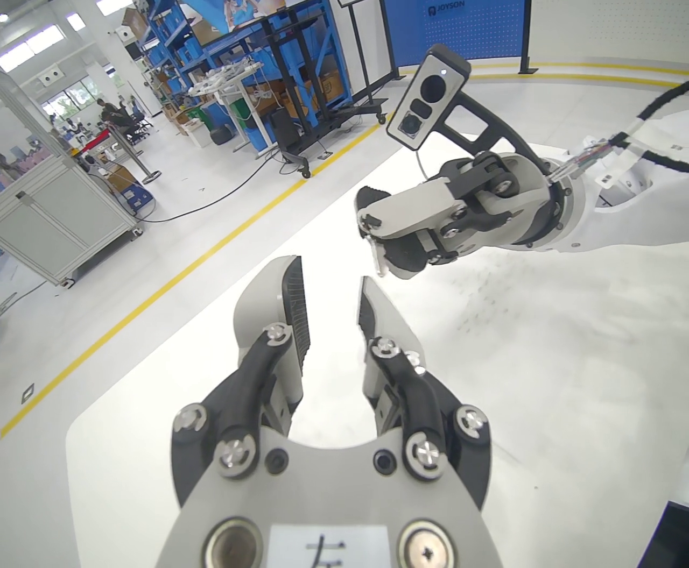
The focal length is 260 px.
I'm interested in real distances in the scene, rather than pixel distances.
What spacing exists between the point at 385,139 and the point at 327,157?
533mm

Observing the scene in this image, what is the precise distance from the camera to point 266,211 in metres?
2.10

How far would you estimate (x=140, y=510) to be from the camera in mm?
296

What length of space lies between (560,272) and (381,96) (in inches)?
130.41

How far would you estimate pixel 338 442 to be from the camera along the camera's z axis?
28.6 cm

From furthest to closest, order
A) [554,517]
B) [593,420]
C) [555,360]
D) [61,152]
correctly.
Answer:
[61,152]
[555,360]
[593,420]
[554,517]

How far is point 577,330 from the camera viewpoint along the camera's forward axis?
10.92 inches

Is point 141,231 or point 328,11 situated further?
point 141,231

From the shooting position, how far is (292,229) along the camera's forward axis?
1829mm

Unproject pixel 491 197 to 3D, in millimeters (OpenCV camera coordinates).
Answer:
(107, -59, 173)

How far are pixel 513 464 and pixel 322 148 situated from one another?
9.095ft

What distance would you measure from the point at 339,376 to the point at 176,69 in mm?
6852

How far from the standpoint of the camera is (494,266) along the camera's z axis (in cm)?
35.8

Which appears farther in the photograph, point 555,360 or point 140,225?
point 140,225

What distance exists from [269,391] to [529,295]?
35.9 cm

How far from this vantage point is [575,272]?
1.039ft

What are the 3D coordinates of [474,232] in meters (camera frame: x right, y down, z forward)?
(0.099, -0.037, 0.181)

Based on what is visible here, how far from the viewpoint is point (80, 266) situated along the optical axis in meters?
2.70

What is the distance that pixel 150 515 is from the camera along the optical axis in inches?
11.39

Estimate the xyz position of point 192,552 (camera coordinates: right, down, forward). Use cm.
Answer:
(-2.8, 5.3, 4.6)

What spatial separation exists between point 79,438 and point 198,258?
70.06 inches

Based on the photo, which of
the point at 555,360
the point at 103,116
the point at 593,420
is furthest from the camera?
the point at 103,116

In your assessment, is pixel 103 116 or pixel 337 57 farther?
pixel 103 116
